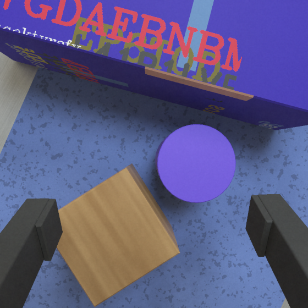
The side-to-side move that centers the gripper on the cylinder is 2.3 centimetres to the right.
The alignment correction needed for the block near (114, 235) in the gripper's frame is 2.0 centimetres to the left and 3.4 centimetres down.
The gripper's remaining advance to be level with the cylinder is 4.6 centimetres.
Moving straight along its axis, the tool tip reaches the level of the block near (114, 235) after 2.5 centimetres.
